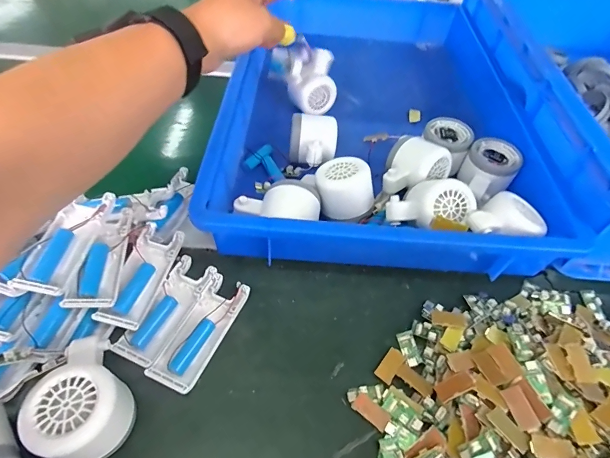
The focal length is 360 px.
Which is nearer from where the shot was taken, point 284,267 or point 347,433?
point 347,433

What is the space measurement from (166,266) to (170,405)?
0.126 metres

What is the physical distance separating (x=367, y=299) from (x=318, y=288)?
1.98 inches

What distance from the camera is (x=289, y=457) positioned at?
27.3cm

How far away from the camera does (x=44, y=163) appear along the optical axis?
21.0cm

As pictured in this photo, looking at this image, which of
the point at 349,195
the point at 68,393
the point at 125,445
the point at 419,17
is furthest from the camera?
the point at 419,17

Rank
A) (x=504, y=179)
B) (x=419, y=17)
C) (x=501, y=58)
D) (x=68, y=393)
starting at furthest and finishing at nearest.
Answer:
1. (x=419, y=17)
2. (x=501, y=58)
3. (x=504, y=179)
4. (x=68, y=393)

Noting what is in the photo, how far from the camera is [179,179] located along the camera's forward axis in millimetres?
431

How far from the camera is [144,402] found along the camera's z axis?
0.950ft

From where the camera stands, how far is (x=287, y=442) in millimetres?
280

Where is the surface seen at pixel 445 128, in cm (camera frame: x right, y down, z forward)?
(17.3, -12.3, 44.8)

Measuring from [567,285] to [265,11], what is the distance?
1.318ft

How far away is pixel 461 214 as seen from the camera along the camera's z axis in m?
0.354

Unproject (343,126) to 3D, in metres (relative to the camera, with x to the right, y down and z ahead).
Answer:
(0.055, -0.146, 0.518)

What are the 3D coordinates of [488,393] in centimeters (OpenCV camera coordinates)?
(14.8, 13.3, 28.8)

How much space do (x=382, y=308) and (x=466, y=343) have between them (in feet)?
0.267

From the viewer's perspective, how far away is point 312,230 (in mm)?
317

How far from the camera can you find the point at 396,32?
2.245 ft

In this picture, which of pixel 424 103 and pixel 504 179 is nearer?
pixel 504 179

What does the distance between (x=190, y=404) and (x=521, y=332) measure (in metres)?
0.290

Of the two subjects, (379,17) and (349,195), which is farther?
(379,17)

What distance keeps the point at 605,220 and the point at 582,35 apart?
0.641 m

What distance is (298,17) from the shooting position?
2.178ft
